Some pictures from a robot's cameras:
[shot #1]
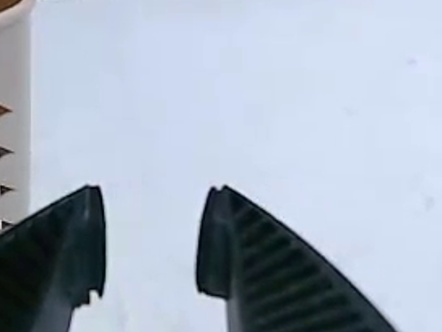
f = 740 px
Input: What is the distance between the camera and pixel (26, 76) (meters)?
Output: 0.208 meters
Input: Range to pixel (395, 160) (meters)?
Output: 0.402 meters
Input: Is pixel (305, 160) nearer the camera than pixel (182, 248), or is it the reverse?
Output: pixel (182, 248)
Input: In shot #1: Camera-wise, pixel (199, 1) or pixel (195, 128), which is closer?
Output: pixel (195, 128)
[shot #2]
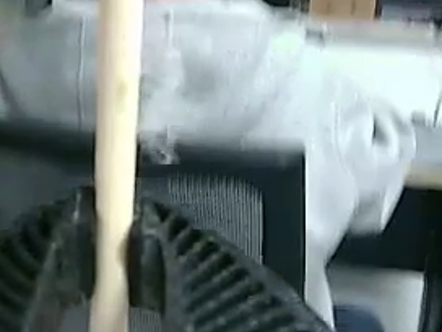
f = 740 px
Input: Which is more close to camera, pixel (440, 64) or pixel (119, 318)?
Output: pixel (119, 318)
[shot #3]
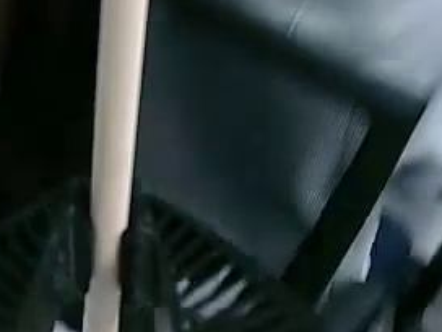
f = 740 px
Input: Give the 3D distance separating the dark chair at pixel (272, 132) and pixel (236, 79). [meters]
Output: 0.057 meters
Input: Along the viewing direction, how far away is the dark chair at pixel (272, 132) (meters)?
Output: 0.671 meters
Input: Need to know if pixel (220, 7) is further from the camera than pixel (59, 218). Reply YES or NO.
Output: YES
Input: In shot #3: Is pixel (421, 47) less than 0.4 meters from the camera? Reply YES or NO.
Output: NO
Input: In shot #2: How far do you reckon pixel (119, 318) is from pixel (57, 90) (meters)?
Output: 0.670 meters
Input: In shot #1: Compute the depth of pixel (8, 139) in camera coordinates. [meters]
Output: 0.214 meters
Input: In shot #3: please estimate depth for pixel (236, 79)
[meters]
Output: 0.667 meters
